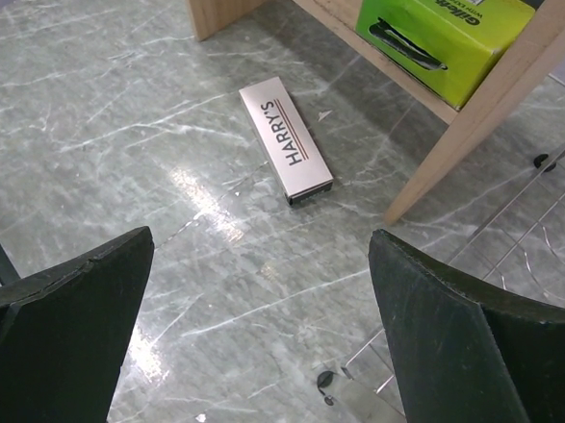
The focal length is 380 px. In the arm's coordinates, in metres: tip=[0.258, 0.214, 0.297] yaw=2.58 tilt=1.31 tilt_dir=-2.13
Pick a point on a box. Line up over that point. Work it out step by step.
Box: at (444, 18)
Spot straight below the gripper: (275, 319)
Offset right in the image ≈ 0.108 m
Offset up in the image ≈ 0.142 m
Image right, in the arm's axes = (cos(yaw), sin(yaw)) = (cos(2.58), sin(2.58)) = (-0.846, 0.533)
Image up, in the arm's axes = (-sin(yaw), cos(yaw)) = (-0.533, -0.846)
Move = offset right · image right + offset up · image up = 0.108 · (-0.846, 0.533) + 0.142 · (-0.533, -0.846) = (-0.167, -0.063) m
Target = tip + move = (0.258, 0.214) + (-0.167, -0.063) = (0.091, 0.151) m
Length of the move = √((-0.167)² + (-0.063)²) = 0.178 m
Lined up to begin with (within 0.02 m)? 0.178 ≥ 0.02, so no
